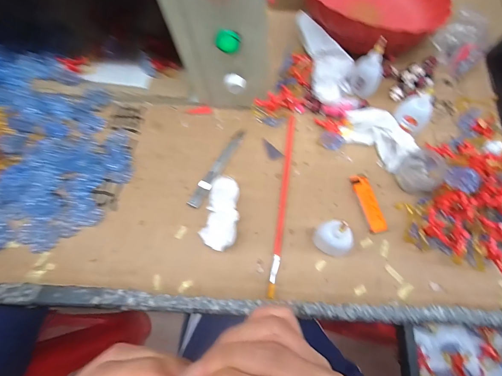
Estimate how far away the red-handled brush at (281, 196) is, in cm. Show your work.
Edge pixels: (293, 114), (271, 298)
Real span across the view ≈ 25.7 cm
Span in pixels = √((293 - 271)² + (298 - 114)²) = 185 px
Focal length ≈ 280 px
Distance = focal length × real span / span in pixels = 280 × 25.7 / 185 = 38.9 cm
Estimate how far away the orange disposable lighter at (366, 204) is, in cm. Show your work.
Edge pixels: (356, 174), (380, 232)
Real span across the view ≈ 8.5 cm
Span in pixels = √((380 - 356)² + (232 - 174)²) = 63 px
Distance = focal length × real span / span in pixels = 280 × 8.5 / 63 = 37.8 cm
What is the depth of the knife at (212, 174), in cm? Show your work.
Edge pixels: (241, 130), (191, 207)
Real span across the view ≈ 13.1 cm
Span in pixels = √((241 - 191)² + (207 - 130)²) = 92 px
Distance = focal length × real span / span in pixels = 280 × 13.1 / 92 = 39.9 cm
